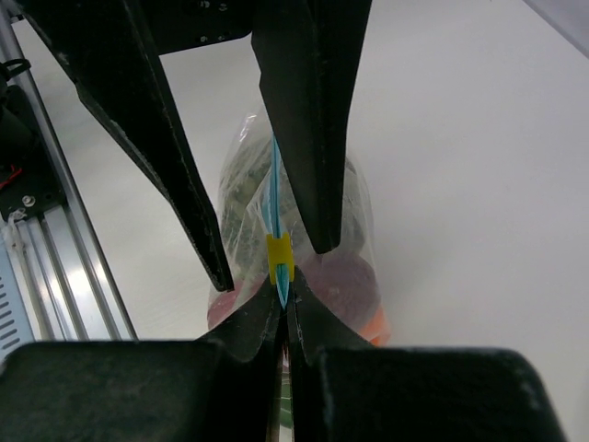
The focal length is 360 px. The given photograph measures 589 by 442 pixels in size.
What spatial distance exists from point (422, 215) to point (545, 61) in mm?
319

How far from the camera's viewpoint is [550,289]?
39.4 cm

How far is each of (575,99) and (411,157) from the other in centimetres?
25.4

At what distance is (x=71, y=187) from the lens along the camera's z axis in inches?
17.33

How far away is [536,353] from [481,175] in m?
0.209

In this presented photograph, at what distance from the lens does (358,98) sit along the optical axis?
48.7cm

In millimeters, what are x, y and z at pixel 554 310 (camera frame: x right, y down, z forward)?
(282, 94, 386)

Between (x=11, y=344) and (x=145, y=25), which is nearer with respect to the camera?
(x=145, y=25)

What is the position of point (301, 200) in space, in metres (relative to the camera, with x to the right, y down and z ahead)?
(0.002, -0.008, 0.115)

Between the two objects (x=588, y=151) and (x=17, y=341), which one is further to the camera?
(x=588, y=151)

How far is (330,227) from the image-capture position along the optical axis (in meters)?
0.108

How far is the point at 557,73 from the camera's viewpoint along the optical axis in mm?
505

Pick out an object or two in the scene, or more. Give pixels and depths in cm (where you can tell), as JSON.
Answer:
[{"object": "blue zip strip", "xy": [273, 193]}, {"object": "yellow slider", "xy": [279, 256], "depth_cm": 12.5}]

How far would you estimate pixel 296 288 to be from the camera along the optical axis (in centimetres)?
11.4

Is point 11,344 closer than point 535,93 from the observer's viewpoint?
Yes

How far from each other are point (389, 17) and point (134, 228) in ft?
1.562

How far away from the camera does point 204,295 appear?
39.4 cm

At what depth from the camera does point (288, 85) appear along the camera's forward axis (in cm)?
9.5
